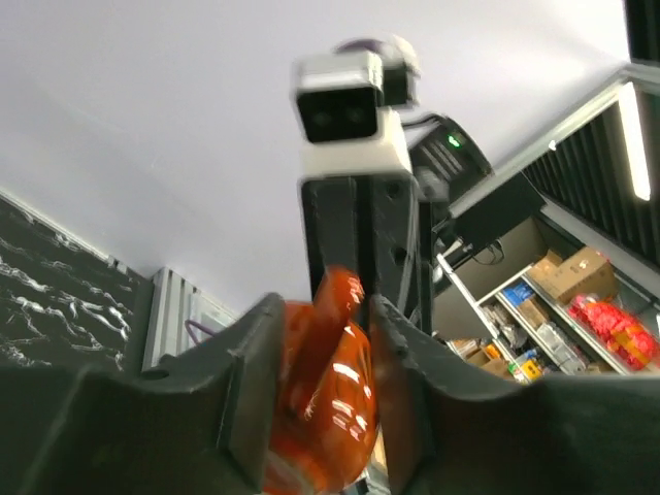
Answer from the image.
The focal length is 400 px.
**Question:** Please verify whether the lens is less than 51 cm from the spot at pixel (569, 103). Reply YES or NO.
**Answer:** NO

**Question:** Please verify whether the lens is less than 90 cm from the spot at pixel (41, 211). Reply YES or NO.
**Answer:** YES

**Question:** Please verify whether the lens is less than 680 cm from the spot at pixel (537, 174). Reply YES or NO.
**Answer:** YES

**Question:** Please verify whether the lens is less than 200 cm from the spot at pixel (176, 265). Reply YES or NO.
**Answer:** YES

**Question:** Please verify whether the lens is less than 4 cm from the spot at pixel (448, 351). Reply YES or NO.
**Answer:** NO

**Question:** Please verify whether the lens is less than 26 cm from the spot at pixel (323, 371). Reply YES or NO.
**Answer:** YES

